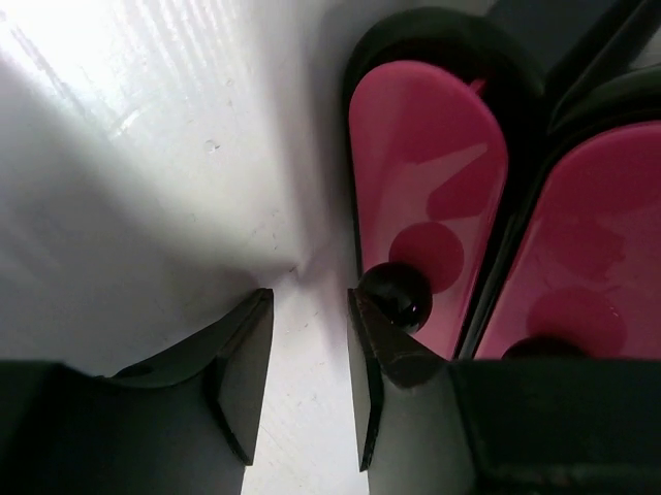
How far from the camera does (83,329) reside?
0.323 feet

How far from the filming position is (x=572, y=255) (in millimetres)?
107

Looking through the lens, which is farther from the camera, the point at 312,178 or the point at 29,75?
the point at 312,178

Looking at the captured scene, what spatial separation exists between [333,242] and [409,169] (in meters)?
0.062

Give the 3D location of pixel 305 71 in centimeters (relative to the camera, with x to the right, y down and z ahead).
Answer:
(-0.5, -5.2, 11.7)

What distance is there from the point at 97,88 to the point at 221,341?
0.188ft

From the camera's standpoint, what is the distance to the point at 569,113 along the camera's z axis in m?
0.093

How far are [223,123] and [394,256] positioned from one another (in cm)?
8.1

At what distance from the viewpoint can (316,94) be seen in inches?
4.95

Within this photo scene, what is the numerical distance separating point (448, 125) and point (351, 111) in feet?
0.100

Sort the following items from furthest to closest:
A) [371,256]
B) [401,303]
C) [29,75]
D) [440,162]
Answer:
1. [371,256]
2. [401,303]
3. [440,162]
4. [29,75]

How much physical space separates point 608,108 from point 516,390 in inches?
3.21

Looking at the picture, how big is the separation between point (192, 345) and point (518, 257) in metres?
0.094

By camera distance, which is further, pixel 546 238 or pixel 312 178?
pixel 312 178

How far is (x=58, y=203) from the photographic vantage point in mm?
81

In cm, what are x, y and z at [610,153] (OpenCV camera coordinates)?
(6.1, -2.1, 8.5)

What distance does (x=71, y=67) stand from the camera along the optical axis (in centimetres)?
7.2

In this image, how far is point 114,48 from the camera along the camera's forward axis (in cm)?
7.6

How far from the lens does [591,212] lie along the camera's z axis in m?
0.096

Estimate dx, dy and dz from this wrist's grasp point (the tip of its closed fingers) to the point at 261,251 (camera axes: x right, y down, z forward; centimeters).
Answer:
(-1.6, -1.7, -0.9)

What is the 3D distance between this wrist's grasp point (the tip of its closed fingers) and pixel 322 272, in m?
0.034

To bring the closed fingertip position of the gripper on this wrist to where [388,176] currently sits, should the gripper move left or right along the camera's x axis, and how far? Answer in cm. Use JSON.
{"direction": "right", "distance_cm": 2.6}

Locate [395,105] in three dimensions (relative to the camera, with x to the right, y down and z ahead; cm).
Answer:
(2.0, -4.0, 11.1)

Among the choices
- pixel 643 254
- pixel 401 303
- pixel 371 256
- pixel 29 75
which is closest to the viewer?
pixel 29 75

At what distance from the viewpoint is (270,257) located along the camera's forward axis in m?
0.145

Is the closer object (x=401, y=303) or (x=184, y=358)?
(x=184, y=358)

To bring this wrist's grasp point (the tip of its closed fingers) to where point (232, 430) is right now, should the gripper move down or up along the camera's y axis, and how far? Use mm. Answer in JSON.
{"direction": "down", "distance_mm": 18}
